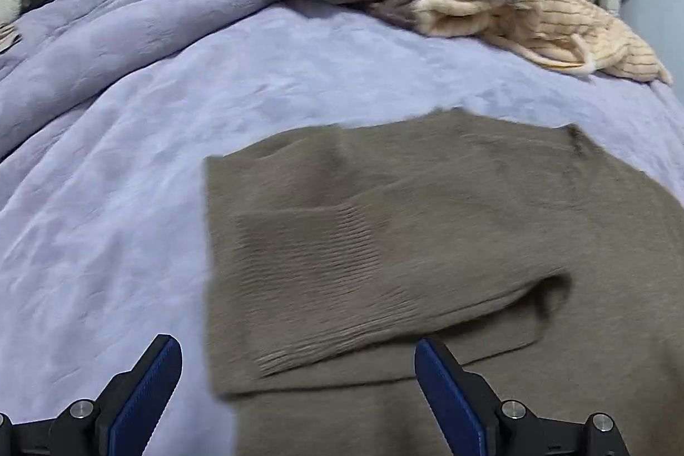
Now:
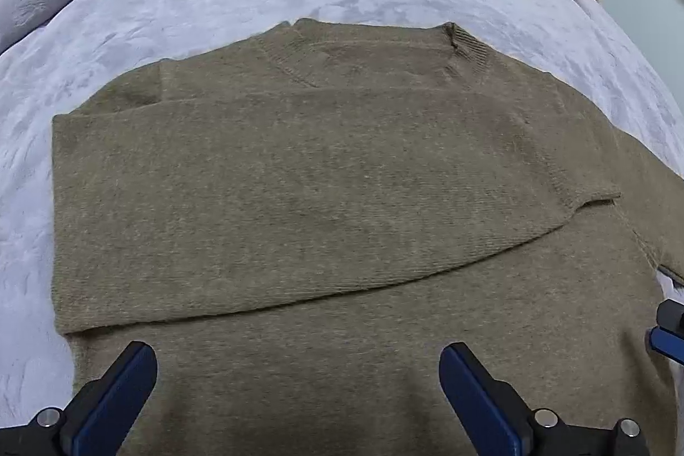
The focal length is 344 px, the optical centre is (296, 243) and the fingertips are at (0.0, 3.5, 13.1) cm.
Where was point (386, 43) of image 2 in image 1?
[525, 141]
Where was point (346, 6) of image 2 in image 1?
[487, 99]
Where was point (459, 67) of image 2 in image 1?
[582, 167]
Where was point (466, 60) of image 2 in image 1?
[586, 161]
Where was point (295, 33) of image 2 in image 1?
[450, 122]
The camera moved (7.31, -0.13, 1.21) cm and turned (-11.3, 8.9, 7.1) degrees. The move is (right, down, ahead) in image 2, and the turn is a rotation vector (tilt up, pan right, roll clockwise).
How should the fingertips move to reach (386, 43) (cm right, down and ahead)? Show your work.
Same point in image 1: (525, 141)
Lens distortion: too large to triangulate
Estimated depth ≈ 22.4 cm
Right of the camera ≈ 6.8 cm
Down from the camera ≈ -15.3 cm
From the fingertips = (right, down, depth) − fingertips = (6.8, -15.3, 22.4) − (0.0, 3.5, 13.1) = (6.8, -18.8, 9.3) cm
Would closing now pinch that exact spot? no
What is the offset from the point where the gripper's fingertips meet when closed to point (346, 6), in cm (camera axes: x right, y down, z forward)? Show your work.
Same point in image 1: (487, 99)
Lens distortion: too large to triangulate
Estimated depth ≈ 24.3 cm
Right of the camera ≈ 4.3 cm
Down from the camera ≈ -20.5 cm
From the fingertips = (right, down, depth) − fingertips = (4.3, -20.5, 24.3) − (0.0, 3.5, 13.1) = (4.3, -24.0, 11.2) cm
Would closing now pinch that exact spot? no
